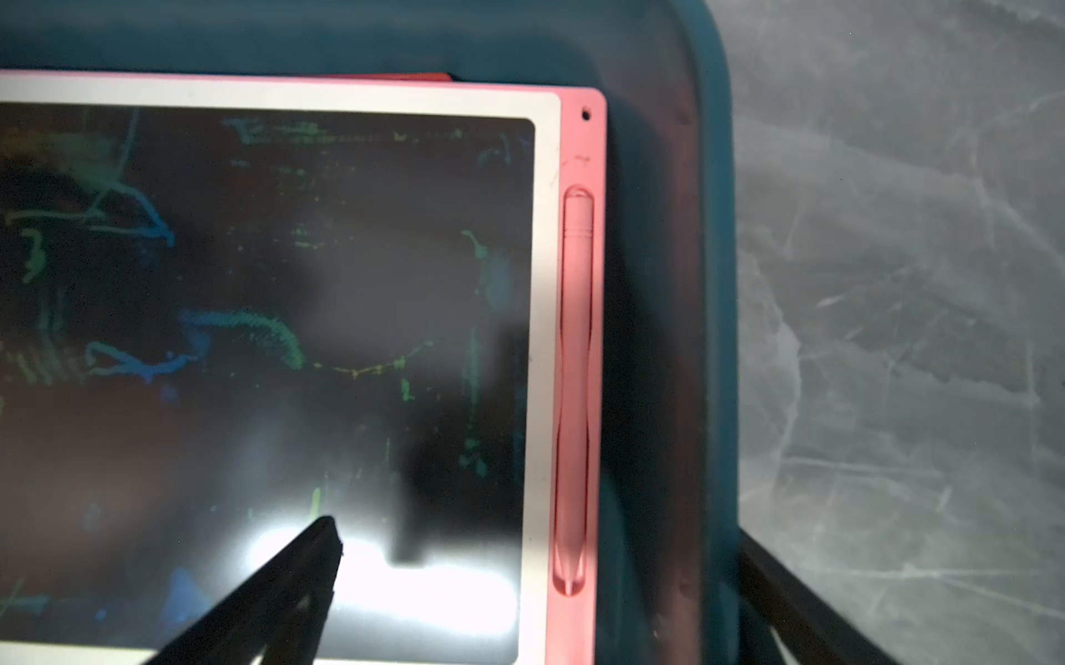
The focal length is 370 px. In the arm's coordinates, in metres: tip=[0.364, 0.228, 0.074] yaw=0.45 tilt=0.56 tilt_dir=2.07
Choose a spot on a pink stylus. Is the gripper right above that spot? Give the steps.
Pink stylus: pixel (571, 502)
Spot straight below the gripper: (525, 506)
Gap right in the picture ~ 0.015 m
Gap up in the picture ~ 0.002 m
Picture right, in the arm's axes = (cos(yaw), sin(yaw)) = (cos(0.45), sin(0.45)) = (0.900, 0.435)
Picture up, in the arm's axes = (-sin(yaw), cos(yaw)) = (-0.435, 0.900)
Move = gap right * picture right + gap up * picture up = 0.015 * (0.900, 0.435) + 0.002 * (-0.435, 0.900) = (0.013, 0.008) m
Target = tip + move = (0.364, 0.228) + (0.013, 0.008) = (0.377, 0.236) m
Length of the move = sqrt(0.013**2 + 0.008**2) = 0.015 m
Lined up (within 0.02 m)? 0.015 < 0.02, so yes
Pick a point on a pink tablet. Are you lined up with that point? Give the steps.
Pink tablet: pixel (301, 273)
Spot straight below the gripper: (525, 506)
Gap right in the picture ~ -0.072 m
Gap up in the picture ~ 0.068 m
Picture right, in the arm's axes = (cos(yaw), sin(yaw)) = (cos(0.45), sin(0.45)) = (0.900, 0.435)
Picture up, in the arm's axes = (-sin(yaw), cos(yaw)) = (-0.435, 0.900)
Move = gap right * picture right + gap up * picture up = -0.072 * (0.900, 0.435) + 0.068 * (-0.435, 0.900) = (-0.094, 0.030) m
Target = tip + move = (0.364, 0.228) + (-0.094, 0.030) = (0.270, 0.258) m
Length of the move = sqrt((-0.094)**2 + 0.030**2) = 0.099 m
Lined up (within 0.02 m)? 0.099 >= 0.02, so no
